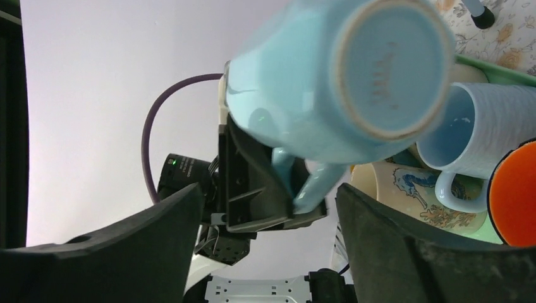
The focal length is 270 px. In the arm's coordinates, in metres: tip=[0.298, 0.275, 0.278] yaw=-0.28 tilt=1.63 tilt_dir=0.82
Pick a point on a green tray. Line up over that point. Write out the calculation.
Green tray: at (501, 75)
Where the gripper would land: (299, 191)
Offset right in the picture ≈ 0.070 m
Offset up in the picture ≈ 0.196 m
Picture right, in the arm's axes = (cos(yaw), sin(yaw)) = (cos(-0.28), sin(-0.28)) = (0.961, -0.276)
Picture up, in the arm's axes = (-sin(yaw), cos(yaw)) = (0.276, 0.961)
Move = offset right × picture right + offset up × picture up = 0.070 × (0.961, -0.276) + 0.196 × (0.276, 0.961) = (0.121, 0.169) m
New position = tip + move = (0.298, 0.275) + (0.121, 0.169) = (0.419, 0.444) m
Length of the move = √(0.121² + 0.169²) = 0.208 m
Lined up to begin with (within 0.02 m)? 0.208 ≥ 0.02, so no
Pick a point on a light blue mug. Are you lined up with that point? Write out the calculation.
Light blue mug: at (337, 80)
Where the gripper would land: (299, 191)
Offset right in the picture ≈ 0.066 m
Offset up in the picture ≈ -0.044 m, after correcting for the viewing angle (in raw pixels, the point is above the landing spot)
Picture right, in the arm's axes = (cos(yaw), sin(yaw)) = (cos(-0.28), sin(-0.28)) = (0.961, -0.276)
Picture up, in the arm's axes = (-sin(yaw), cos(yaw)) = (0.276, 0.961)
Move = offset right × picture right + offset up × picture up = 0.066 × (0.961, -0.276) + (-0.044) × (0.276, 0.961) = (0.051, -0.060) m
New position = tip + move = (0.298, 0.275) + (0.051, -0.060) = (0.349, 0.215) m
Length of the move = √(0.051² + (-0.060)²) = 0.079 m
Lined up (within 0.02 m)? 0.079 ≥ 0.02, so no
